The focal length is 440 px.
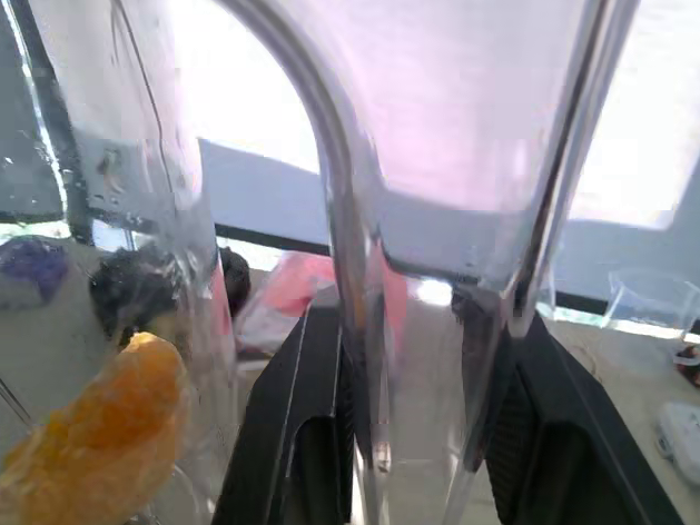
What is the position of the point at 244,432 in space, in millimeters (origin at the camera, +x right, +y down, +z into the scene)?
(-15, 24, 61)

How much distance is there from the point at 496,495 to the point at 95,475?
0.089 m

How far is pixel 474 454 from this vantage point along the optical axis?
0.076 m

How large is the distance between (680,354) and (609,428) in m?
0.628

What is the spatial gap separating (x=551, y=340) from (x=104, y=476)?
0.103m

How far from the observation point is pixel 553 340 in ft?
0.237

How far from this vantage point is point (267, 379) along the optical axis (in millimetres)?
67

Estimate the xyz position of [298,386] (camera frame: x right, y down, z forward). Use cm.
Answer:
(-0.7, 1.8, 6.3)

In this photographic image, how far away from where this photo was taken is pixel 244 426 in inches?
2.43

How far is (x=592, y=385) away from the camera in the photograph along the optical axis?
0.066 meters

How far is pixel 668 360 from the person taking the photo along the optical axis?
0.544m

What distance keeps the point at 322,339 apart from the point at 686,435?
1.667ft

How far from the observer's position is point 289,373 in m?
0.066

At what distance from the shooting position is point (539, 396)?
0.209 ft

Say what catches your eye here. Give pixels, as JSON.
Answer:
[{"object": "side handle", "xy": [443, 220]}]
